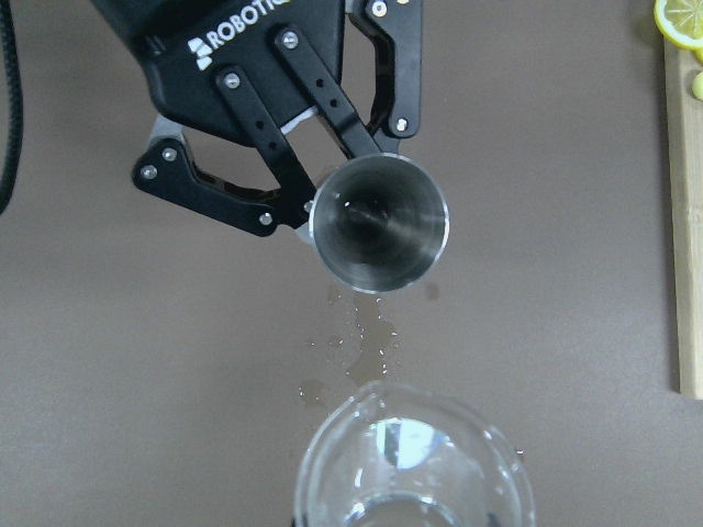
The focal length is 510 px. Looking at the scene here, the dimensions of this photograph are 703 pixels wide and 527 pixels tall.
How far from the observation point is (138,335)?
379 millimetres

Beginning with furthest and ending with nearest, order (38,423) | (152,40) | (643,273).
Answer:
1. (643,273)
2. (38,423)
3. (152,40)

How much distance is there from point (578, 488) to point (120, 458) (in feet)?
1.169

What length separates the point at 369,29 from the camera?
0.577 feet

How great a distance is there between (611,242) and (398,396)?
209 millimetres

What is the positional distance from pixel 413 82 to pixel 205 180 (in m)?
0.083

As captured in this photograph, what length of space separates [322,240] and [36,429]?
33.5cm

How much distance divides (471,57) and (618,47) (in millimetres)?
120

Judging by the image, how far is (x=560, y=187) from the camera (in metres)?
0.401

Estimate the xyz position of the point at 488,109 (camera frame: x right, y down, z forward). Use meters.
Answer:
(0.106, -0.119, 0.396)

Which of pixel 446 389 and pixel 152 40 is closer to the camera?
pixel 152 40

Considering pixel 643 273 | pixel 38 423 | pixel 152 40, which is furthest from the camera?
pixel 643 273

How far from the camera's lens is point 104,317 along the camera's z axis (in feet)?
1.238

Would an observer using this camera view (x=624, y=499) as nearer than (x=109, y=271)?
No

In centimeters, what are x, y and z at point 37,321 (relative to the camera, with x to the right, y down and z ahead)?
(-23.2, 4.4, 37.4)

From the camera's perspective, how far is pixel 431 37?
392 mm

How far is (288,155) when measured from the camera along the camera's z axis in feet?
0.580

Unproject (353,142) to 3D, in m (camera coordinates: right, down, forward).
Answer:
(0.000, -0.042, 0.176)

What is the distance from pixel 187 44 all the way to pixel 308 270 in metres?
0.240

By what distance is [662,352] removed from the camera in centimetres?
40.8

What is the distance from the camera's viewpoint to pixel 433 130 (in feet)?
1.291

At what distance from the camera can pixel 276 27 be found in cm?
16.4
